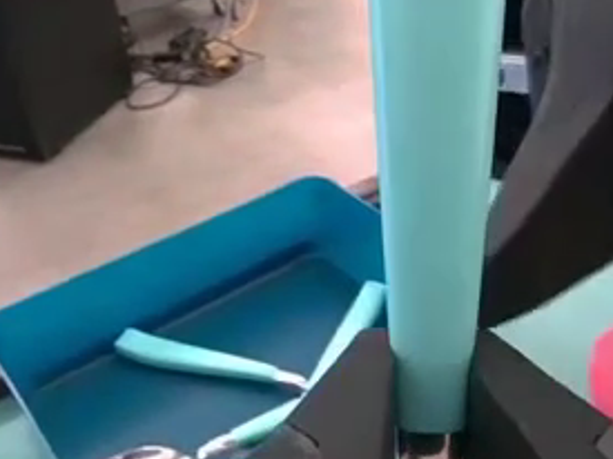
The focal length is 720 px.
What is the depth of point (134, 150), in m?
2.49
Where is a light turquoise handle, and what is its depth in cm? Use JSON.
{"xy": [159, 353], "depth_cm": 46.4}
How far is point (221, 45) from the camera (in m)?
3.15
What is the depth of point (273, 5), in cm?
360.4
